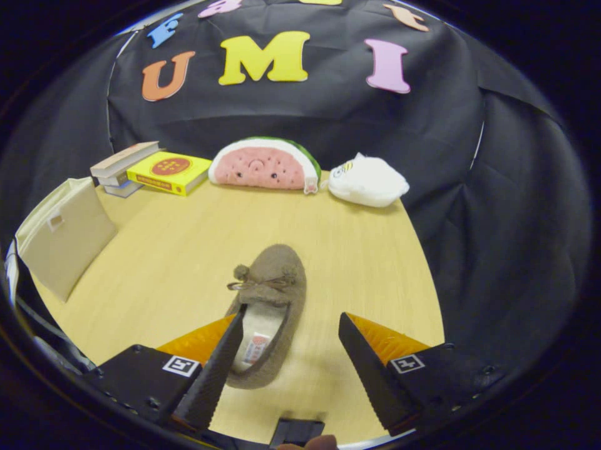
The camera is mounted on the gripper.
How far into the scene is the wooden table at 190,250, counting from the camera?
A. 22 centimeters B. 34 centimeters
Answer: B
If I'm looking through this camera, how far away is the watermelon-slice plush at 265,164?
A. 49 centimeters B. 140 centimeters C. 83 centimeters D. 239 centimeters
Answer: A
Which one is more distant from the lens: the grey-brown slip-on shoe at 272,294 or the white plush at 365,181?
A. the white plush B. the grey-brown slip-on shoe
Answer: A
Point 430,238 closer than 200 centimeters to the lens?
A. Yes B. No
Answer: A
Tell me which of the yellow box at 168,172 and point 187,304 is more distant from the lens.
A. the yellow box at 168,172 B. point 187,304
Answer: A
